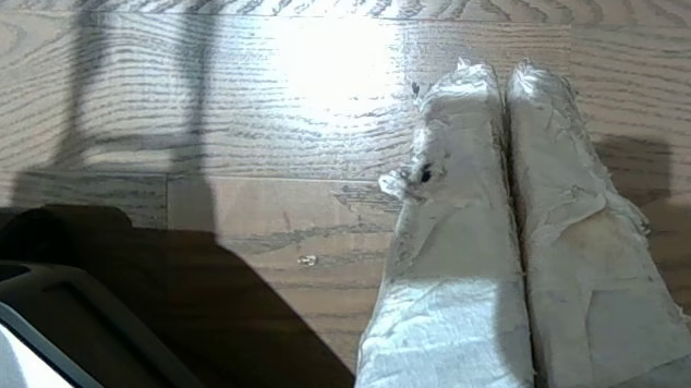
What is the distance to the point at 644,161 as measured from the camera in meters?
0.544

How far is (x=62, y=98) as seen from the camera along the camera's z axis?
0.611m

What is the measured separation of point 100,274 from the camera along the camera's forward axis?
626 mm

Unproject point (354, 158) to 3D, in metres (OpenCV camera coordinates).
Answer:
(0.009, -0.029, 0.580)

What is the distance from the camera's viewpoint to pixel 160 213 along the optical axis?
2.006 ft

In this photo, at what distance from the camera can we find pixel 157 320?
0.625 meters

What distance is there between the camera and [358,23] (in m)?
0.566

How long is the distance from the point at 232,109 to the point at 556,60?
0.268 meters

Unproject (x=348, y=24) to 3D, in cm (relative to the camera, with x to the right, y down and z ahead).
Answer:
(0.3, -13.8, 56.7)

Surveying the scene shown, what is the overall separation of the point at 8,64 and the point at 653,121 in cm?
53.3

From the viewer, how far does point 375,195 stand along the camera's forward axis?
22.92 inches

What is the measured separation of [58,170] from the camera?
2.034 feet

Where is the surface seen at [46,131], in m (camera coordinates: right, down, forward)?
(-0.246, -0.053, 0.617)

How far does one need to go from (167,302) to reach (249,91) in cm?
19.0

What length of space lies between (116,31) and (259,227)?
200 millimetres

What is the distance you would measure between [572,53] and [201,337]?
38.7 cm

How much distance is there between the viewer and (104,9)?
595 millimetres

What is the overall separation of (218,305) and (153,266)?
0.209 ft
